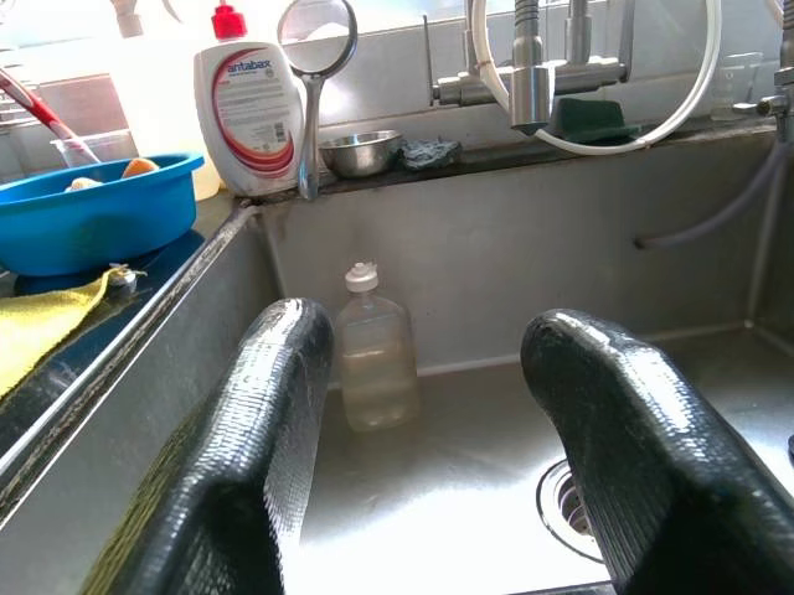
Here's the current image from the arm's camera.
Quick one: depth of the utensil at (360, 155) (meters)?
The depth is 0.475 meters.
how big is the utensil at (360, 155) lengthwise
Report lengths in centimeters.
I'd put the utensil at (360, 155) at 7.5 centimeters.
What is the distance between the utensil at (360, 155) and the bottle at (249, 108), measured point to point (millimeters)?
~109 millimeters
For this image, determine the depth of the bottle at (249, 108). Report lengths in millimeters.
450 millimeters, roughly.
